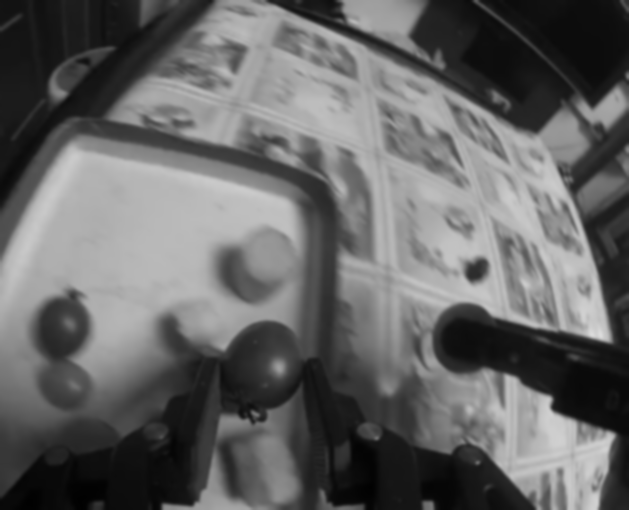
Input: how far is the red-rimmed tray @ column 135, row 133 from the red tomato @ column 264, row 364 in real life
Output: 18.3 centimetres
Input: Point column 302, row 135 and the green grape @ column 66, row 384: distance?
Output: 27.1 centimetres
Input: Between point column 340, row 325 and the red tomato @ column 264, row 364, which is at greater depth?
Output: point column 340, row 325
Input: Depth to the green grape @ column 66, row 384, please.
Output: 11.7 centimetres
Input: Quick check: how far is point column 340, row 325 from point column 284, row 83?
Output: 26.9 centimetres
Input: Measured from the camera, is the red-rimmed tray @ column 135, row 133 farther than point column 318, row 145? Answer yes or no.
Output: no
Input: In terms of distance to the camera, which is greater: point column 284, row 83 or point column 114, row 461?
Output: point column 284, row 83
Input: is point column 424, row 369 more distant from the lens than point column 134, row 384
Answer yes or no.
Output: yes
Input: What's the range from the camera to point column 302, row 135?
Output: 30.0 centimetres
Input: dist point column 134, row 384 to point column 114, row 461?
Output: 10.6 centimetres
